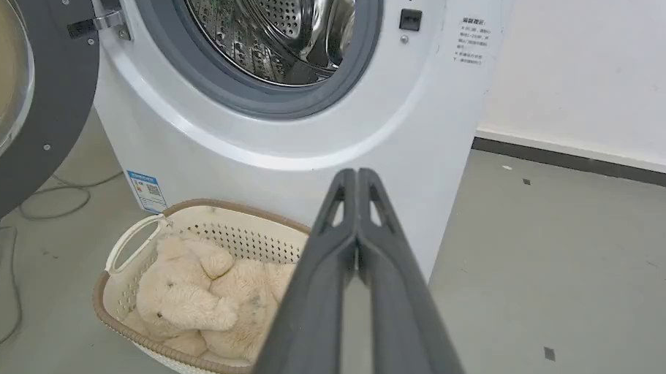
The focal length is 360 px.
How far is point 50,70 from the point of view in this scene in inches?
17.12

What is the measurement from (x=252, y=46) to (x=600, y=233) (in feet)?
2.887

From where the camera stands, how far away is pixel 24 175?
0.458 m

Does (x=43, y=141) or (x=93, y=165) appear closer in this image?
(x=43, y=141)

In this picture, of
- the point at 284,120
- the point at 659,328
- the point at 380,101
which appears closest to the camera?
the point at 380,101

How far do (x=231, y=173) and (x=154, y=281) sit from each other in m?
0.191

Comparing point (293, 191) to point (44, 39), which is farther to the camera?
point (293, 191)

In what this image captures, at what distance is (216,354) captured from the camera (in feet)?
1.755

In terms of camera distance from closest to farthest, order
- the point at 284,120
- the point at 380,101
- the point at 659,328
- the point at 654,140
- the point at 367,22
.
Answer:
the point at 367,22
the point at 380,101
the point at 284,120
the point at 659,328
the point at 654,140

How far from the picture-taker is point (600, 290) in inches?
25.88

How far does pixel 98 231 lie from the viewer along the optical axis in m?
0.765

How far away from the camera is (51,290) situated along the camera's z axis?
0.662 metres

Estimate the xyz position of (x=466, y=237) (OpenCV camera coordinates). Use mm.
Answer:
(284, 108, 756)

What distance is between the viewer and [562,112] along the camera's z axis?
82.5cm

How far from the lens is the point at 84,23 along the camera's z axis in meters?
0.447

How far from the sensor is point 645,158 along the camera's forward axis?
0.830 metres

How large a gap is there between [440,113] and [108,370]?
1.996ft

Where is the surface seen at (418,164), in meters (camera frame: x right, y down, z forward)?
(0.113, -0.029, 0.464)

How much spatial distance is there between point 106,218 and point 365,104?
2.142 ft

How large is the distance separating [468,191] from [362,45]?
57.1 centimetres

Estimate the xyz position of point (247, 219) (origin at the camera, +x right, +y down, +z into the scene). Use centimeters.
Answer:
(-14.2, 5.4, 61.3)

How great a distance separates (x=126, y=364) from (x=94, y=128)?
0.753 metres
